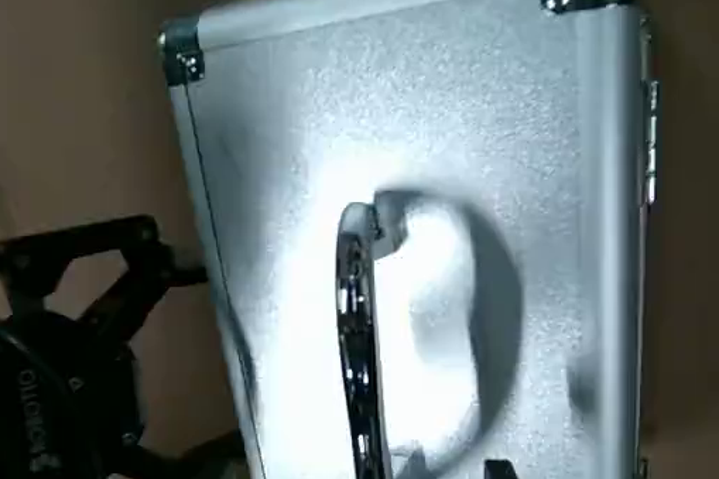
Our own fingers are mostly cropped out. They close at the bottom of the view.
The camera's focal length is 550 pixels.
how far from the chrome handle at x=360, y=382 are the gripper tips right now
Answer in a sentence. It measures 29 mm.
